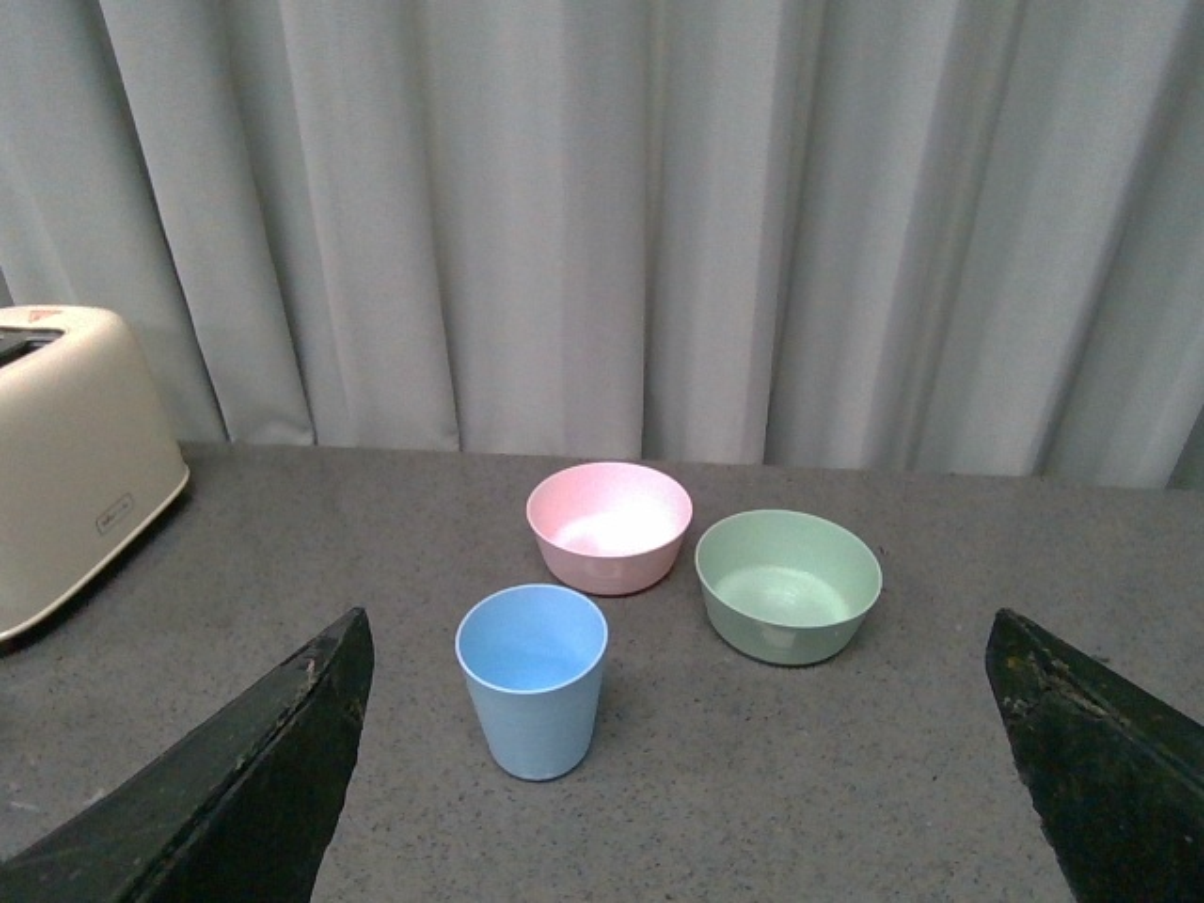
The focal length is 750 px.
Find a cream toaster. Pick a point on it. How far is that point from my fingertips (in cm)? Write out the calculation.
Where the fingertips would meet: pixel (662, 628), depth ~ 10.0 cm
Cream toaster: pixel (95, 465), depth ~ 52.6 cm
Forward = object depth - fingertip depth = 52.6 - 10.0 = 42.6 cm
Right of the fingertips ~ -36.8 cm
Down from the fingertips ~ -1.9 cm
Total distance = sqrt(forward**2 + right**2 + down**2) = sqrt(42.6**2 + (-36.8)**2 + (-1.9)**2) = 56.3 cm
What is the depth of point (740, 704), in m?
0.443
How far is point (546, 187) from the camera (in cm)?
56.2
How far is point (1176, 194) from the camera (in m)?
0.569
